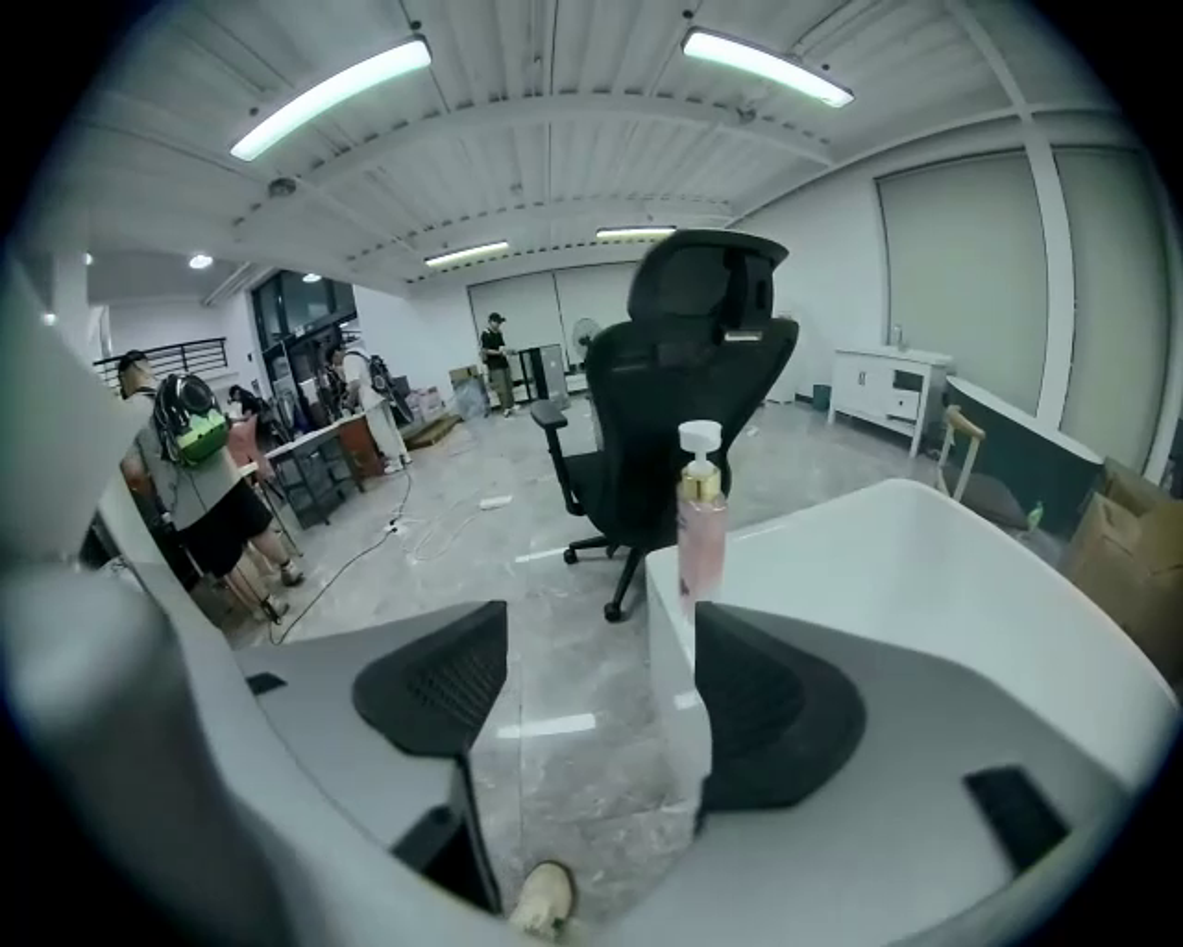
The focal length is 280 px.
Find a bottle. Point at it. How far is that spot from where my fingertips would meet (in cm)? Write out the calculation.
Where the fingertips would meet: pixel (578, 604), depth ≈ 10.7 cm
Bottle: pixel (699, 491), depth ≈ 23.5 cm
Forward = object depth - fingertip depth = 23.5 - 10.7 = 12.8 cm
Right of the fingertips ≈ 9.8 cm
Down from the fingertips ≈ -3.7 cm
Total distance = √(forward² + right² + down²) = √(12.8² + 9.8² + (-3.7)²) = 16.5 cm
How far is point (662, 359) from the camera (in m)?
0.44
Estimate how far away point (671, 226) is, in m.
3.08
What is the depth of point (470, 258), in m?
3.71
